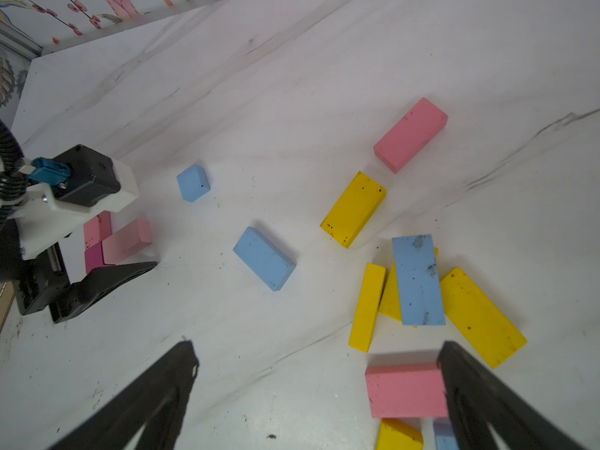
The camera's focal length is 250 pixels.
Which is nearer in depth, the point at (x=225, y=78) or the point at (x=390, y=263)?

the point at (x=390, y=263)

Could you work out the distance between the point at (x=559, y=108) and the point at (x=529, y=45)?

62 millimetres

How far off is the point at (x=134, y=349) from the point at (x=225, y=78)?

322 millimetres

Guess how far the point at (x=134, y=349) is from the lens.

303 millimetres

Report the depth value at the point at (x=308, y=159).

264 millimetres

